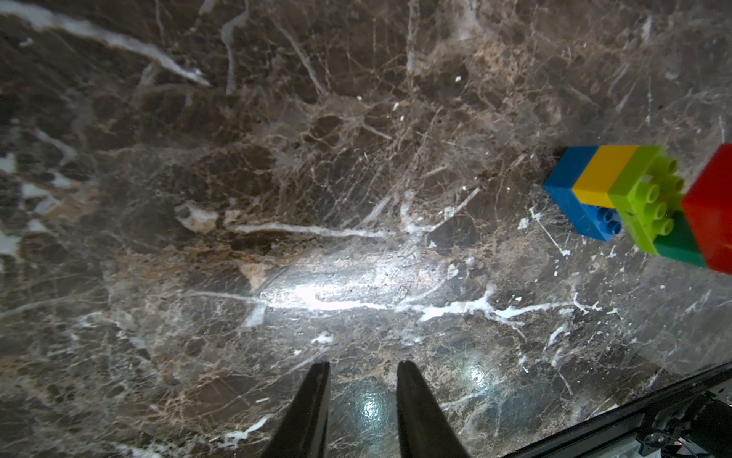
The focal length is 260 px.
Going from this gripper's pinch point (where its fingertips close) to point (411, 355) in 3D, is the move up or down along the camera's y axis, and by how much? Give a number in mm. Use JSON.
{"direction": "down", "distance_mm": 33}

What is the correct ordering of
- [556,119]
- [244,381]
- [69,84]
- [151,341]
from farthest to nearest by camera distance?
[556,119]
[244,381]
[151,341]
[69,84]

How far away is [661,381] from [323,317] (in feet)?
1.481

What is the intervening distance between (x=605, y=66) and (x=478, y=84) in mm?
104

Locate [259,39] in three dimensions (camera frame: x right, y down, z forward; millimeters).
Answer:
(-45, -77, 110)

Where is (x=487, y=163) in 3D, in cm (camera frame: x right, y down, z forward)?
(7.9, -3.9, 16.2)

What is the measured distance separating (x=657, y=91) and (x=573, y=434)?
31.9cm

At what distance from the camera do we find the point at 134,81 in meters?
0.101

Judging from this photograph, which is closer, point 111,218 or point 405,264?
point 111,218

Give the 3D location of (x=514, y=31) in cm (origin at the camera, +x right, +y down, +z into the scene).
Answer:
(8.7, -10.6, 14.6)

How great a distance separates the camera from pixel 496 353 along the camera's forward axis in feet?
0.685

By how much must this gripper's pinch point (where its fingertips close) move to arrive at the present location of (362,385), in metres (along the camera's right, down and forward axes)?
(0.000, 0.049, 0.079)

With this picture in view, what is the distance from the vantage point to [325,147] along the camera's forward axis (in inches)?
5.09

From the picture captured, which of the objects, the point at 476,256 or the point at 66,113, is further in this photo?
the point at 476,256

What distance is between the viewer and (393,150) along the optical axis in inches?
5.54

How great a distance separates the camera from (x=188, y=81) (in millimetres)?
107

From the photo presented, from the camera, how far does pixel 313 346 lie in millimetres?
155

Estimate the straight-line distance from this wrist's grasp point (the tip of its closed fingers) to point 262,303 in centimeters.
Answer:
7.0

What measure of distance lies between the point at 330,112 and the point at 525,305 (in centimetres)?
20.0

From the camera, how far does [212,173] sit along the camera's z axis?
0.117 metres

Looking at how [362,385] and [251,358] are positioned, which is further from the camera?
[362,385]

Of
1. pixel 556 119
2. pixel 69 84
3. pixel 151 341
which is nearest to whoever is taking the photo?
pixel 69 84

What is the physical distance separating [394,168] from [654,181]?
0.143 m

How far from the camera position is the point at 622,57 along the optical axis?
0.175m

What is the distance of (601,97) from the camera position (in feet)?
0.584

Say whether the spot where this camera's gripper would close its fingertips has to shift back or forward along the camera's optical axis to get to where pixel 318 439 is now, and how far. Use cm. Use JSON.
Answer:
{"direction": "back", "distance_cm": 2.0}

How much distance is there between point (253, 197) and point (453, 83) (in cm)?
12.1
